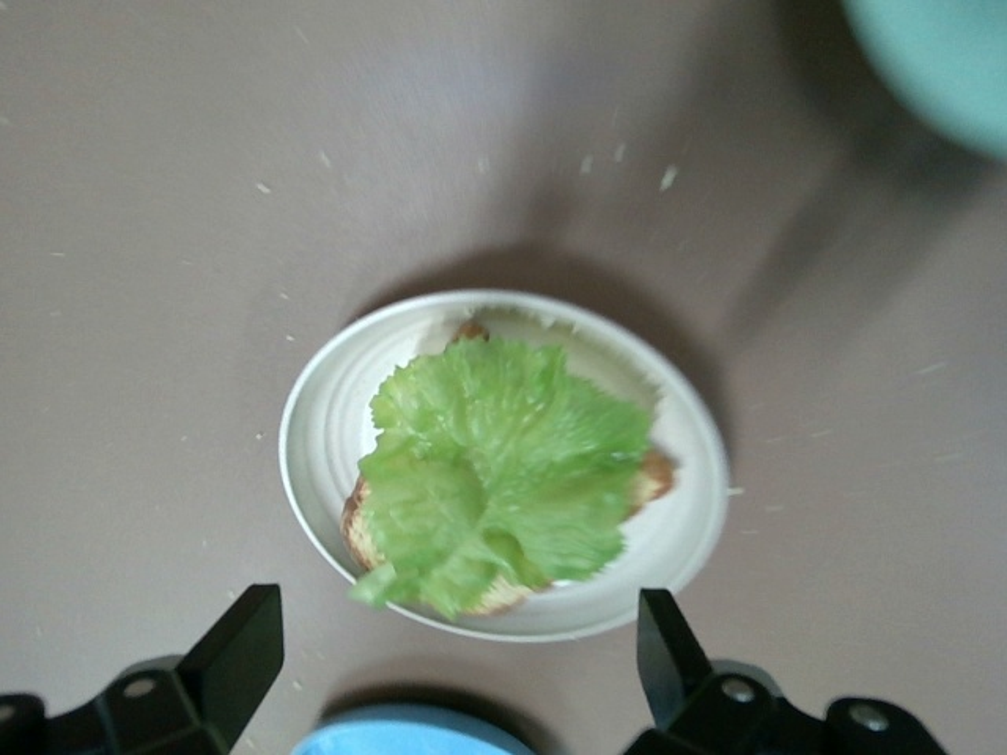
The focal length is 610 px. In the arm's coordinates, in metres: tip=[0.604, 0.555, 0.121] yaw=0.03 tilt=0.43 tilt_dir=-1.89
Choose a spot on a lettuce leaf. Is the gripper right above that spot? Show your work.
Lettuce leaf: pixel (501, 467)
Going straight down, the gripper lands at: (508, 437)
Gap right in the image ≈ -0.002 m
Gap up in the image ≈ -0.013 m
Image right, in the arm's axes = (cos(yaw), sin(yaw)) = (cos(0.03), sin(0.03)) = (1.000, 0.030)
Image up, in the arm's axes = (-sin(yaw), cos(yaw)) = (-0.030, 1.000)
Move = gap right × image right + gap up × image up = -0.002 × (1.000, 0.030) + (-0.013) × (-0.030, 1.000) = (-0.002, -0.013) m
New position = tip + move = (0.604, 0.555) + (-0.002, -0.013) = (0.602, 0.542) m
Length of the move = √((-0.002)² + (-0.013)²) = 0.013 m
Lined up (within 0.02 m)? 0.013 < 0.02, so yes
